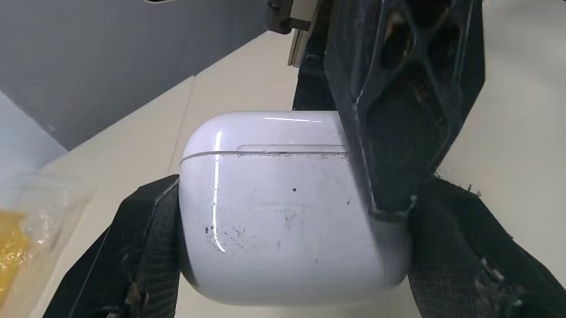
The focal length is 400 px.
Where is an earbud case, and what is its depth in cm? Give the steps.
Location: (288, 211)
Edge pixels: (293, 111), (297, 305)
Size in the image = √((297 − 293)² + (305 − 111)²) = 194 px
Physical size ≈ 4.1 cm
Depth = focal length × physical size / size in the image = 400 × 4.1 / 194 = 8.5 cm
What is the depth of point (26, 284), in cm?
41.5
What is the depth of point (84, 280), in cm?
6.3
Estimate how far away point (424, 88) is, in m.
0.064
